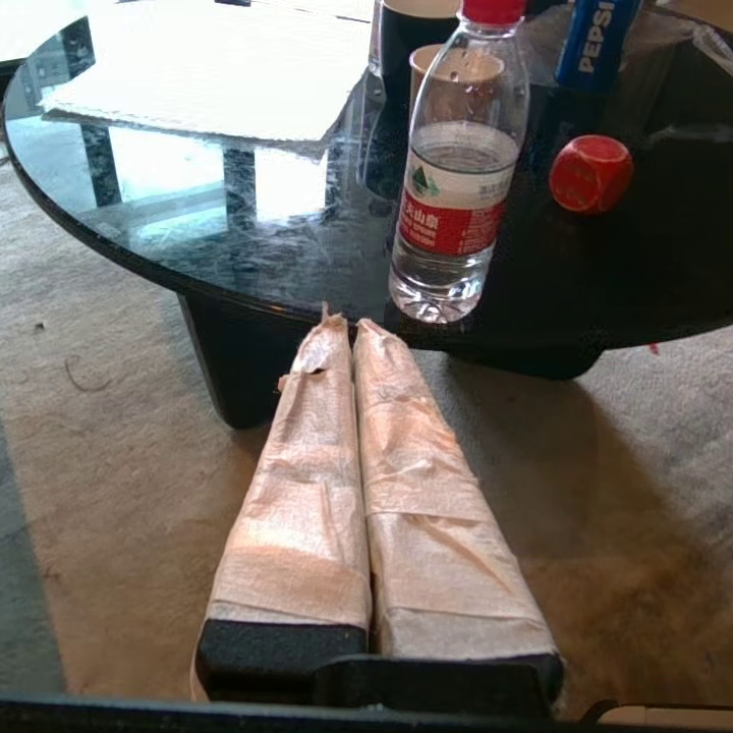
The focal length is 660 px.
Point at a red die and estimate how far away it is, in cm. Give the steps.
Location: (591, 171)
Endpoints: (575, 212), (605, 136)
Apparent size = √((605 - 575)² + (212 - 136)²) = 82 px
Real size ≈ 6.6 cm
Distance = focal length × real size / apparent size = 660 × 6.6 / 82 = 53.1 cm
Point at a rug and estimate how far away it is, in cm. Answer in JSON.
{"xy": [731, 454], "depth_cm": 94.1}
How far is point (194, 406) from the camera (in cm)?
99.5
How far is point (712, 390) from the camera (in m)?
1.029
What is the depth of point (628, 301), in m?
0.488
